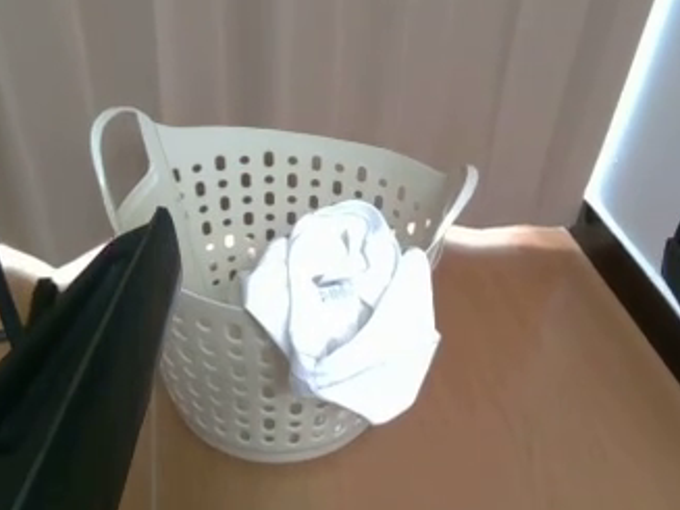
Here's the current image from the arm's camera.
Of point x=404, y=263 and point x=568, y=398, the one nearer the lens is point x=404, y=263.
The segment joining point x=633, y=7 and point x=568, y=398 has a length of 63 centimeters.
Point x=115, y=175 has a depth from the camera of 116 centimeters.
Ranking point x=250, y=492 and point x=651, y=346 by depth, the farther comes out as point x=651, y=346.
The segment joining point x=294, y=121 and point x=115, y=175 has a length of 31 centimeters.
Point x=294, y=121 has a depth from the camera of 112 centimeters.
